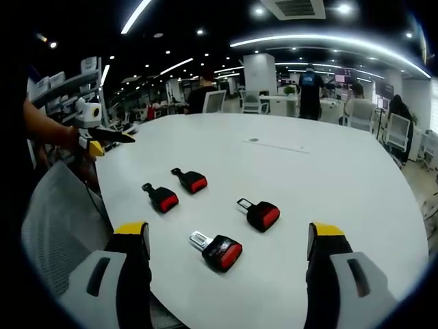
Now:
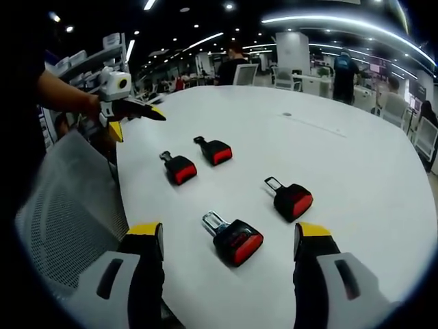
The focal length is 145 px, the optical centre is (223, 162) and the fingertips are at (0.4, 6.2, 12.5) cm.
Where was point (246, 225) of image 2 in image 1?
[226, 238]
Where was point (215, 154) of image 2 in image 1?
[193, 183]
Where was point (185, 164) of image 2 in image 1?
[168, 194]
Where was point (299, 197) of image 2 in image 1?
[267, 211]
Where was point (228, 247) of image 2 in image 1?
[214, 257]
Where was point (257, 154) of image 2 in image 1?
[229, 180]
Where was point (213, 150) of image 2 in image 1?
[190, 180]
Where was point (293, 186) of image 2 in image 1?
[262, 203]
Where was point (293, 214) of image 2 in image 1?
[264, 226]
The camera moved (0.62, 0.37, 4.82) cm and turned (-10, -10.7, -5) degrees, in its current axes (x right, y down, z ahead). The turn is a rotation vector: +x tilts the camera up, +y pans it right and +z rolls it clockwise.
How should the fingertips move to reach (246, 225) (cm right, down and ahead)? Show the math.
In image 1: (226, 238)
Lens distortion: too large to triangulate
Depth: about 16.4 cm
Right of the camera: about 2.7 cm
Down from the camera: about 7.6 cm
From the fingertips = (right, down, depth) - fingertips = (2.7, 7.6, 16.4) - (0.4, 6.2, 12.5) = (2.3, 1.4, 3.9) cm
Between the fingers? no
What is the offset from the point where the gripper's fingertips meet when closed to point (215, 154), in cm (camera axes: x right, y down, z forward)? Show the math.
In image 1: (193, 183)
Lens distortion: small
Without the rotation = (193, 183) rotated by (10, 10.7, 5) degrees = (220, 156)
Shift in x = 220 - 215 = 5 px, too small to triangulate
Depth: about 30.6 cm
Right of the camera = (x - centre x) * depth / focal length = (215 - 223) * 30.6 / 145 = -1.7 cm
Down from the camera = (y - centre y) * depth / focal length = (154 - 162) * 30.6 / 145 = -1.7 cm
From the fingertips = (right, down, depth) - fingertips = (-1.7, -1.7, 30.6) - (0.4, 6.2, 12.5) = (-2.1, -7.9, 18.1) cm
Between the fingers? no
